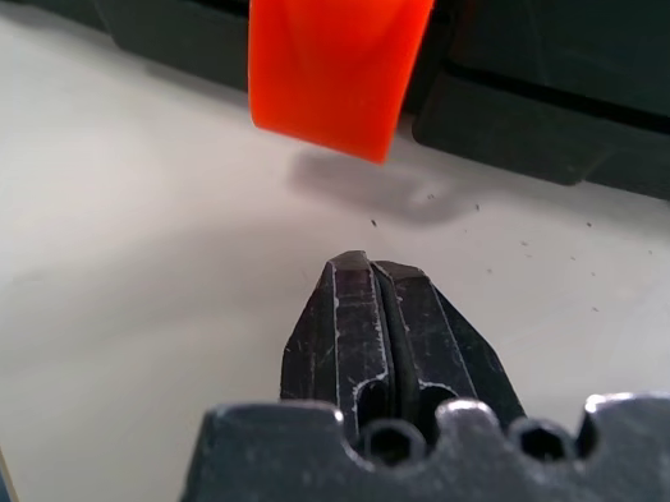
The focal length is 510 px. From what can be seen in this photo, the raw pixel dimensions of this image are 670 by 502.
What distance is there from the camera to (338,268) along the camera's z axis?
8.4cm

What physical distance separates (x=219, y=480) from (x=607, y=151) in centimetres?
10.4

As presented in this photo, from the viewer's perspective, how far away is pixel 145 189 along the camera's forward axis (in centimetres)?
12.8

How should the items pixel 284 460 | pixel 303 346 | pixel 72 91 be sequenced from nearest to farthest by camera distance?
pixel 284 460
pixel 303 346
pixel 72 91

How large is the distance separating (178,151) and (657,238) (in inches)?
5.00

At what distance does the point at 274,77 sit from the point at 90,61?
3.23 inches

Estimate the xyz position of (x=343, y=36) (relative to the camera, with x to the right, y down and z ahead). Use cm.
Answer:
(0.1, -3.4, 7.9)

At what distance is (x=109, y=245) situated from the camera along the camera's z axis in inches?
4.79

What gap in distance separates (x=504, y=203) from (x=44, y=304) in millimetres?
115

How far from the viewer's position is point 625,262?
0.413 feet

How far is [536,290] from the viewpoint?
12.2 centimetres

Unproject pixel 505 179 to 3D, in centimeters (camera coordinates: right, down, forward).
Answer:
(4.6, -1.9, 13.4)

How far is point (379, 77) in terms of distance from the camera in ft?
0.275

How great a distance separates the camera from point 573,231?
0.422 ft

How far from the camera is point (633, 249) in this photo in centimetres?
12.7

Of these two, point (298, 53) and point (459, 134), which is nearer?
point (298, 53)

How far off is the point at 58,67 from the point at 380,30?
0.106m

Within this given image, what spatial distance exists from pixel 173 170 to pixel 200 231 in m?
0.020

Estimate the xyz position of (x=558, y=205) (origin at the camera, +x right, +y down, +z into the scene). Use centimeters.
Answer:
(5.8, -1.2, 13.1)

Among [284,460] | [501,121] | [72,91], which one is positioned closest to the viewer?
[284,460]

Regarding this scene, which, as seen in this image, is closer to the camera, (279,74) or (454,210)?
(279,74)

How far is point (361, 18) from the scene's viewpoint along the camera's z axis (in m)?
0.077

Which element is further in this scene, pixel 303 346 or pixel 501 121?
pixel 501 121
